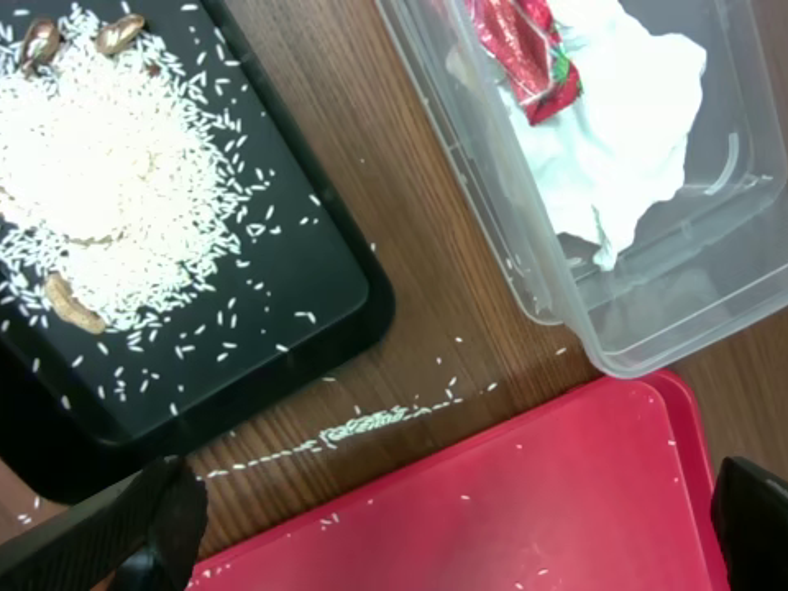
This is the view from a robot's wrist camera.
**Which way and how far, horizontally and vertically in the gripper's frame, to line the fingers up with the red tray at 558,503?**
6.7 cm to the right, 20.7 cm down

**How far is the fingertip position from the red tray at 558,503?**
About 28.6 cm

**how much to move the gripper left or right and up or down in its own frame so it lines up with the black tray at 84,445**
19.3 cm to the left, 11.7 cm down

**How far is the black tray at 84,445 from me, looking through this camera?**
About 27.2 cm

